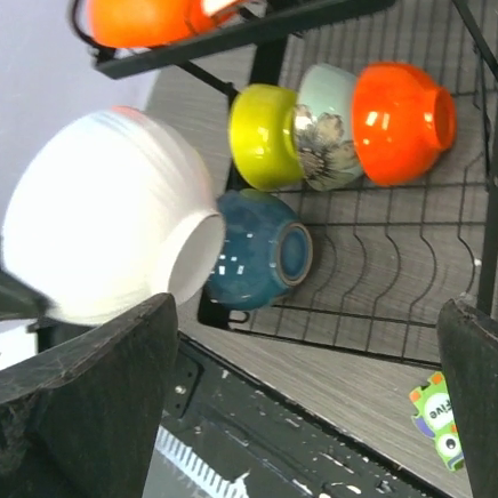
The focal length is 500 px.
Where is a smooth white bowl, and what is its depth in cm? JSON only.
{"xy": [111, 240], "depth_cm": 21.9}
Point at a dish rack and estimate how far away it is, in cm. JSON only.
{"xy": [408, 237], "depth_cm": 47.8}
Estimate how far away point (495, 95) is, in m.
0.46
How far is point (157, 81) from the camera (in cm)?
77.9
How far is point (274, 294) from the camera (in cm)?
45.8
